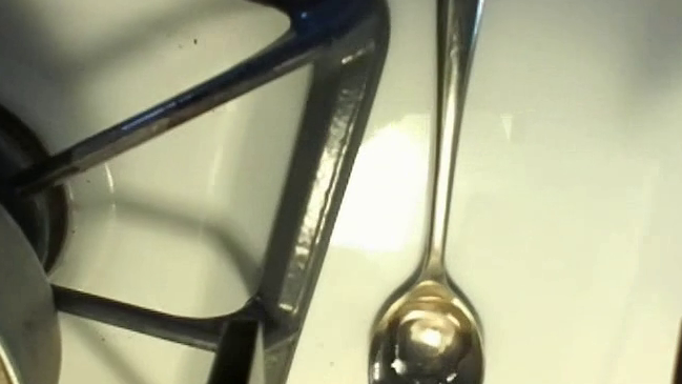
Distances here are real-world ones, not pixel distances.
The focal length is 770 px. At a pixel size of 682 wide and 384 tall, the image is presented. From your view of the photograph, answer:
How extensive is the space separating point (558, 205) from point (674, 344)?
69mm

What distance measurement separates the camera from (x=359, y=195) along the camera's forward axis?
0.853ft

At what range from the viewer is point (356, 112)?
9.67 inches

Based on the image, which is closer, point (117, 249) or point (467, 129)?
point (467, 129)

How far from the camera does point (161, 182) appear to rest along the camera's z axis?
11.25 inches

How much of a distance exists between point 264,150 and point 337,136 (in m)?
0.04

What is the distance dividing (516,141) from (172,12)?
0.394 feet

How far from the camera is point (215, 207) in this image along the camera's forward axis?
0.941ft

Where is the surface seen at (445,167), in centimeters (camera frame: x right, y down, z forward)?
(3.4, -0.8, 25.1)

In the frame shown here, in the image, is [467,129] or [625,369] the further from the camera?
[625,369]

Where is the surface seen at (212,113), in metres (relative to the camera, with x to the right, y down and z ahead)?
(-0.045, -0.028, 0.273)

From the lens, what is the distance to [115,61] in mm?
267

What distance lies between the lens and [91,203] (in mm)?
290

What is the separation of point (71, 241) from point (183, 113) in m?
0.10

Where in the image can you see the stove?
(566, 213)

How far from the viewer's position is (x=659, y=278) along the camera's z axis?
0.854 feet

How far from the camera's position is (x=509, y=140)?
0.810 feet
